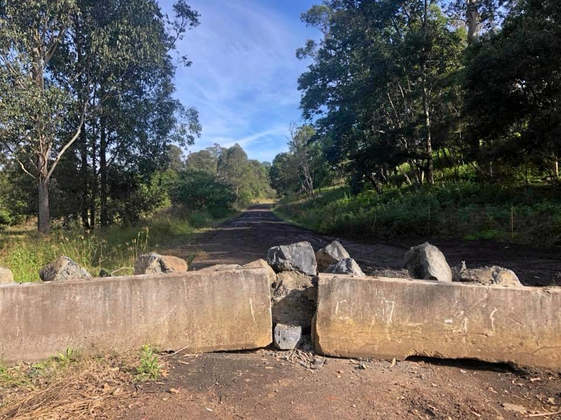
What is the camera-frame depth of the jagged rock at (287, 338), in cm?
362.9
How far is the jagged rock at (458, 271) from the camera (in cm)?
439.8
